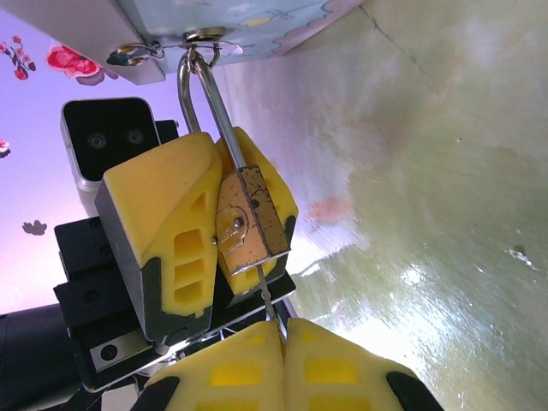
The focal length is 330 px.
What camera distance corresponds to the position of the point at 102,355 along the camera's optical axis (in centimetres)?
13.0

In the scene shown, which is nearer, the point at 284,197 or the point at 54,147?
the point at 284,197

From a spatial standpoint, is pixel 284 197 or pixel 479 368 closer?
pixel 479 368

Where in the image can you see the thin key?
(265, 295)

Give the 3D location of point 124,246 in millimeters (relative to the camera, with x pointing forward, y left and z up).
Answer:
(103, 47, -12)

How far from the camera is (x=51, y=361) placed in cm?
17.2

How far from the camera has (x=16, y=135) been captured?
23.95 inches

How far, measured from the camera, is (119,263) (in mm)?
119

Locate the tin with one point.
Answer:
[244, 13]

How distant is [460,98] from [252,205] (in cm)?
5.3

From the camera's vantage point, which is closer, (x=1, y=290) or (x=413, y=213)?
(x=413, y=213)

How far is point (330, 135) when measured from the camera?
13.8 cm

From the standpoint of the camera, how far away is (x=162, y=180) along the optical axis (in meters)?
0.10

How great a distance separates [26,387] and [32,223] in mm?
611

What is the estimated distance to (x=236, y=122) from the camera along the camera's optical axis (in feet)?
1.39

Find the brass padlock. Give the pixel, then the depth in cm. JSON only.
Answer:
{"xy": [248, 218], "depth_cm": 8.9}

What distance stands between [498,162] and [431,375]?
2.91 inches

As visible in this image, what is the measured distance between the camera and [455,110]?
6.9cm

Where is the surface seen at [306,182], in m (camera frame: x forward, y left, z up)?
(0.186, -0.017, 0.013)
